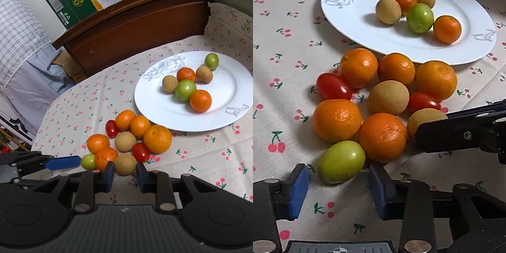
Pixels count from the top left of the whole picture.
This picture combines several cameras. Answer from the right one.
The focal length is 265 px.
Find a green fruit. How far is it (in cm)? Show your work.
Pixel: (341, 162)
Edges: (320, 176), (361, 148)
Size in pixels = √((361 − 320)² + (176 − 148)²) = 50 px
Physical size ≈ 3.1 cm
Depth = focal length × physical size / size in pixels = 265 × 3.1 / 50 = 16.4 cm
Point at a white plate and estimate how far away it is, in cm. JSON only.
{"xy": [475, 45], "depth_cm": 24.5}
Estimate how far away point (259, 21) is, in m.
0.274
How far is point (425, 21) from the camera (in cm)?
24.6
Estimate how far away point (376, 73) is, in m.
0.210
